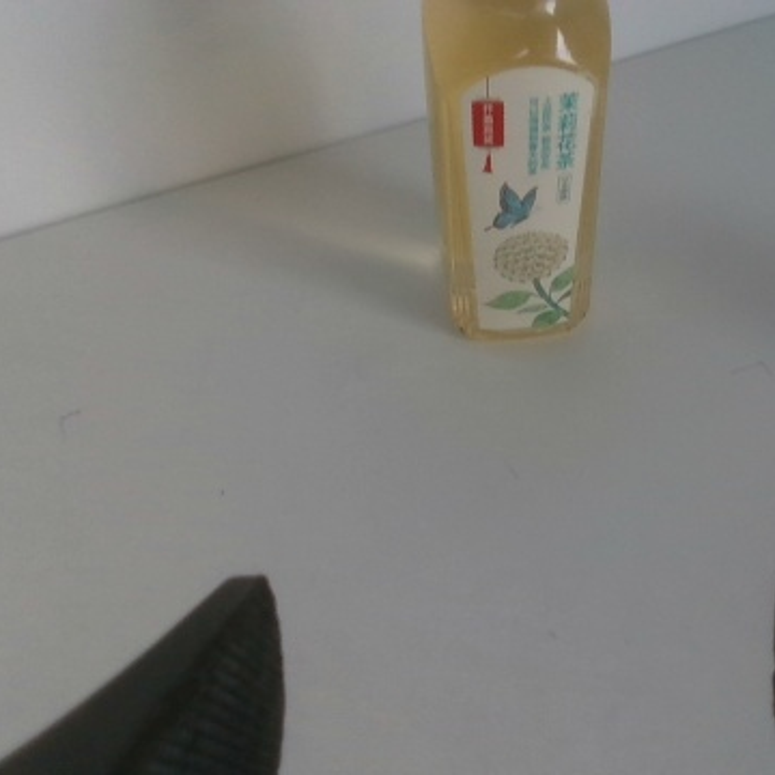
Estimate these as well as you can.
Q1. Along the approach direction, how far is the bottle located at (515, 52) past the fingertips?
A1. Roughly 8.2 inches.

